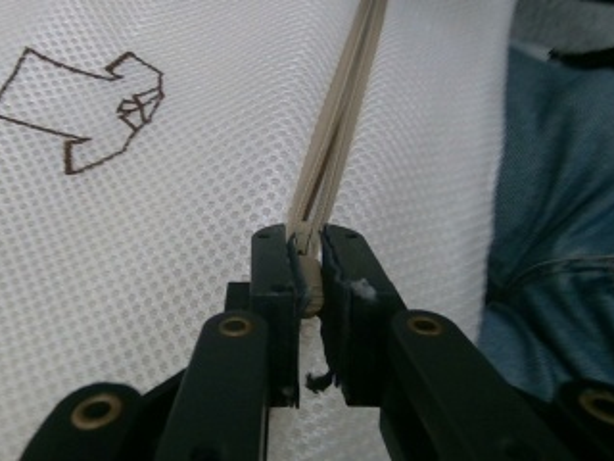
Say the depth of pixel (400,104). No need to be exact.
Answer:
0.19 m
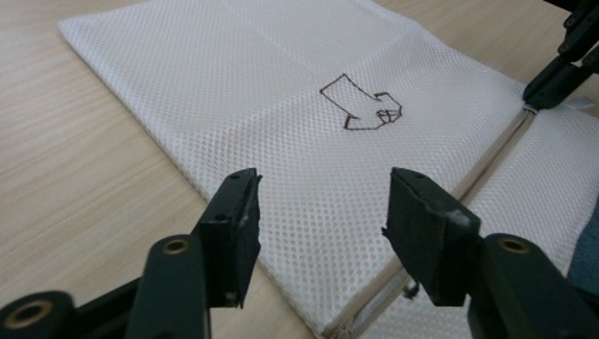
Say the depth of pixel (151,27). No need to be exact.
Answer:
0.27 m
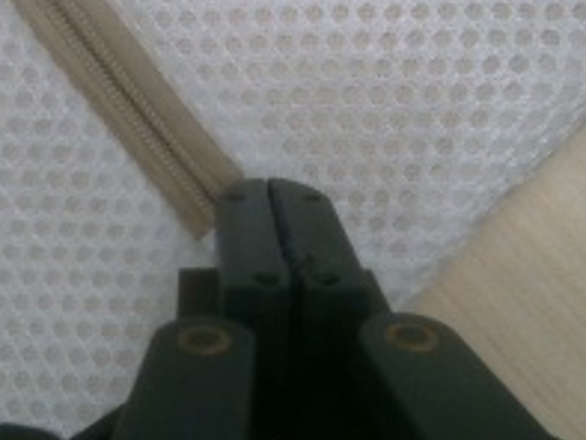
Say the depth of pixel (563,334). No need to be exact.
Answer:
0.11 m
